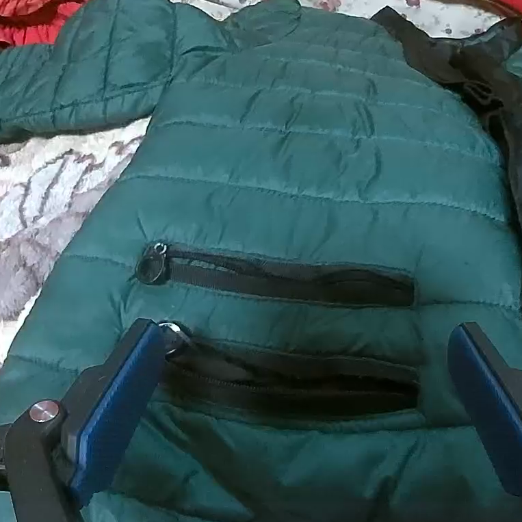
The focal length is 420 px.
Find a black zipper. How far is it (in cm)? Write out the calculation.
Location: (165, 263)
Opposite edges: (138, 261), (413, 292)
Size in the image = sqrt((413 - 138)^2 + (292 - 261)^2) = 277 px
Actual size: about 11.2 cm
Depth = focal length * actual size / size in the image = 420 * 11.2 / 277 = 17.0 cm
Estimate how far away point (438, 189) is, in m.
0.20
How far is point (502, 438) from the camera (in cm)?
7.6
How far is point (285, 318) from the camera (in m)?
0.16
